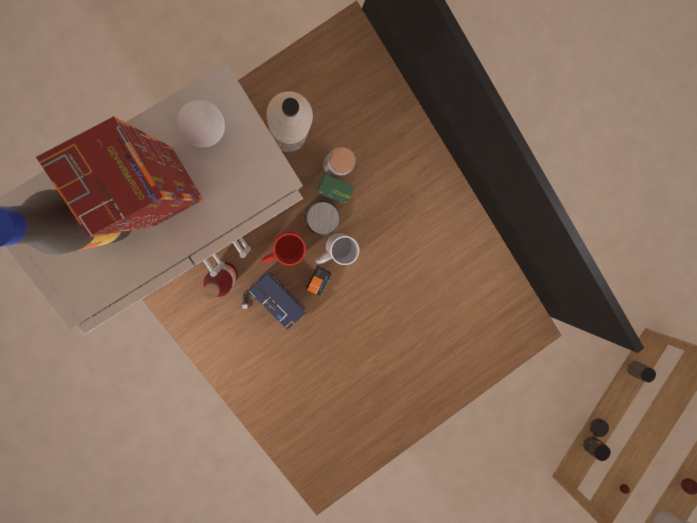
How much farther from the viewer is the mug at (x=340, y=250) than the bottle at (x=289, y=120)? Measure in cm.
32.1 centimetres.
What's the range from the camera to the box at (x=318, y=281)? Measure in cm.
112.2 centimetres.
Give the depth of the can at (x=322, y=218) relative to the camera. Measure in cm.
111.4 centimetres.
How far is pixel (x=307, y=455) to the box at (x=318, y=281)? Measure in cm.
47.7 centimetres.
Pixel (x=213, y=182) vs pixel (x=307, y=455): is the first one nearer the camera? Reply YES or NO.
YES.
